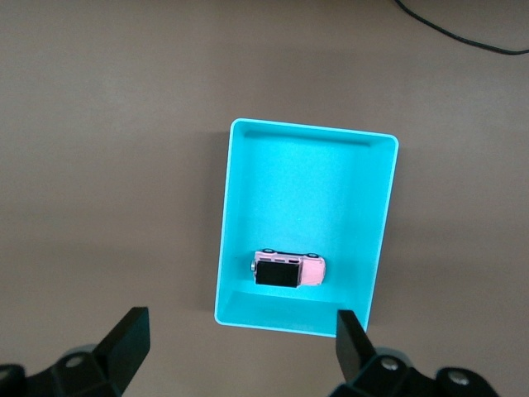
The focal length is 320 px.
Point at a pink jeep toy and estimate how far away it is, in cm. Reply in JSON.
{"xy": [282, 269], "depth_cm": 53.9}
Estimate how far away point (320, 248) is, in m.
0.59
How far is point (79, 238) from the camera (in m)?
0.60
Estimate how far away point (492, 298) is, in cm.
59.3
